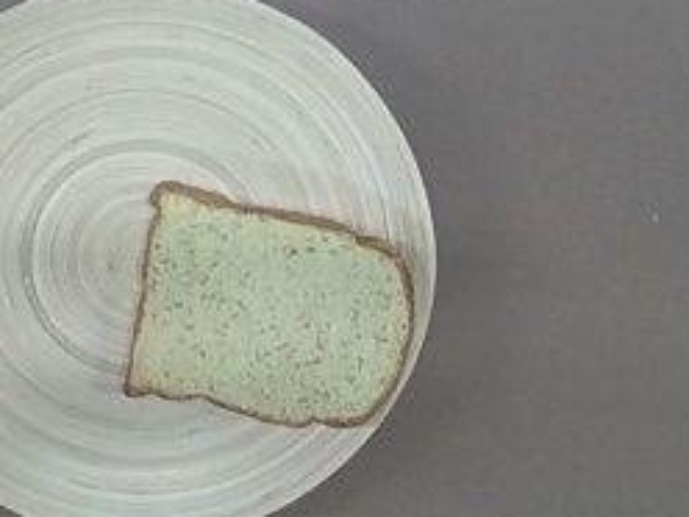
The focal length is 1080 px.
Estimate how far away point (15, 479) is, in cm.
57.5
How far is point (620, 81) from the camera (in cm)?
57.3
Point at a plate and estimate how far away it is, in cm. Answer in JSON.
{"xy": [12, 262], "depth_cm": 57.1}
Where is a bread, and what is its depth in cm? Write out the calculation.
Location: (273, 309)
Endpoints: (143, 288), (410, 342)
Apparent span = √((410 − 143)² + (342 − 288)²) = 272 px
Physical span ≈ 13.9 cm
Distance = focal length × physical span ÷ apparent span = 1080 × 13.9 ÷ 272 = 55.2 cm
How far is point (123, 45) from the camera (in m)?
0.536
